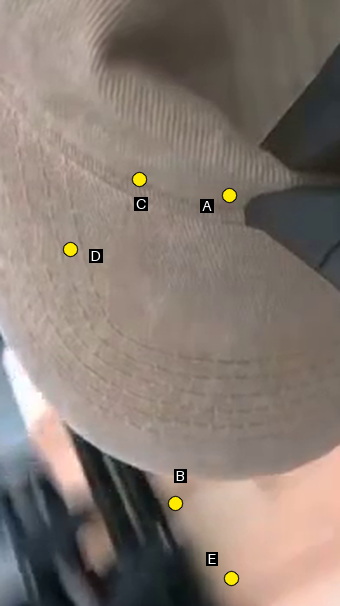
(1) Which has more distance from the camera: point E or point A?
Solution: point E
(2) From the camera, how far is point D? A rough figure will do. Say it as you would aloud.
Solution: twelve centimetres
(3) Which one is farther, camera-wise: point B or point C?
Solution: point B
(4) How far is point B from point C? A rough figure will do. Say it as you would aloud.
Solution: fifty-three centimetres
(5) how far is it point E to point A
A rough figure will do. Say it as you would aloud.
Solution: fifty-two centimetres
